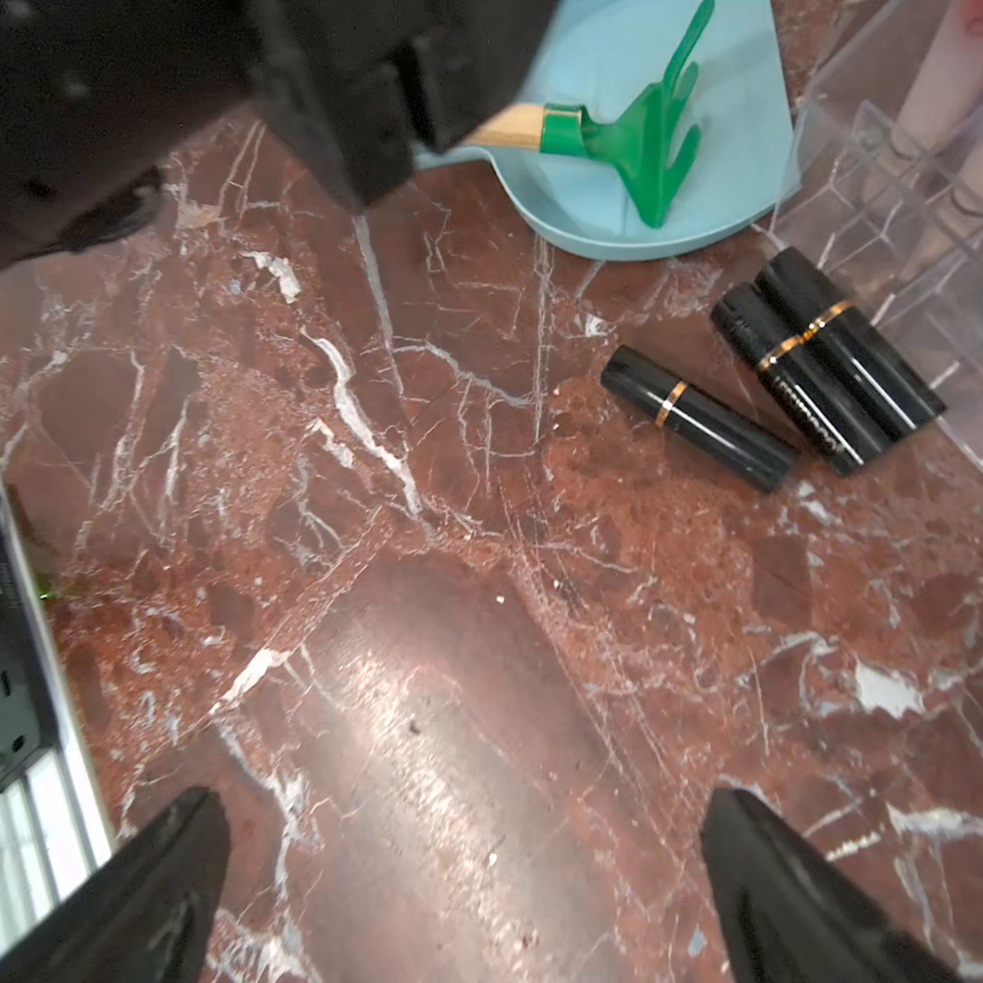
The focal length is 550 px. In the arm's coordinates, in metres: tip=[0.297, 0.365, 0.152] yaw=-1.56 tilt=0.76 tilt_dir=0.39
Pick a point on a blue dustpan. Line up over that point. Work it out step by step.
Blue dustpan: pixel (609, 43)
Spot straight below the gripper: (581, 710)
Gap right in the image ≈ 0.028 m
Gap up in the image ≈ 0.297 m
Image right, in the arm's axes = (cos(yaw), sin(yaw)) = (cos(-1.56), sin(-1.56)) = (0.011, -1.000)
Image up, in the arm's axes = (-sin(yaw), cos(yaw)) = (1.000, 0.011)
Move = gap right × image right + gap up × image up = 0.028 × (0.011, -1.000) + 0.297 × (1.000, 0.011) = (0.297, -0.025) m
Target = tip + move = (0.297, 0.365) + (0.297, -0.025) = (0.594, 0.340) m
Distance to move = √(0.297² + (-0.025)²) = 0.298 m
Lined up before moving (within 0.02 m)? 0.298 ≥ 0.02, so no
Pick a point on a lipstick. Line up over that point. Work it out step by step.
Lipstick: pixel (686, 411)
Spot straight below the gripper: (581, 710)
Gap right in the image ≈ 0.048 m
Gap up in the image ≈ 0.107 m
Image right, in the arm's axes = (cos(yaw), sin(yaw)) = (cos(-1.56), sin(-1.56)) = (0.011, -1.000)
Image up, in the arm's axes = (-sin(yaw), cos(yaw)) = (1.000, 0.011)
Move = gap right × image right + gap up × image up = 0.048 × (0.011, -1.000) + 0.107 × (1.000, 0.011) = (0.108, -0.047) m
Target = tip + move = (0.297, 0.365) + (0.108, -0.047) = (0.405, 0.318) m
Distance to move = √(0.108² + (-0.047)²) = 0.118 m
Lined up before moving (within 0.02 m)? 0.118 ≥ 0.02, so no
